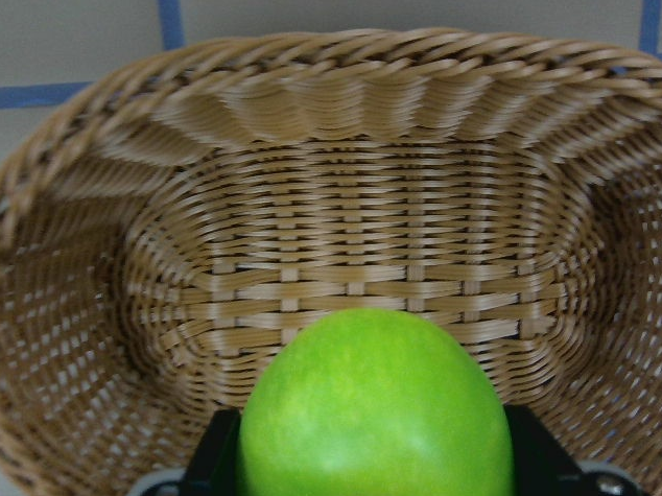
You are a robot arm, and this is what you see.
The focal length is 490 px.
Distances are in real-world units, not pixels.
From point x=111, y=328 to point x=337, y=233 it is 12.6 cm.
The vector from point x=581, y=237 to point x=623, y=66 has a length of 10.3 cm.
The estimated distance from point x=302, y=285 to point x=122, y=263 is 9.1 cm.
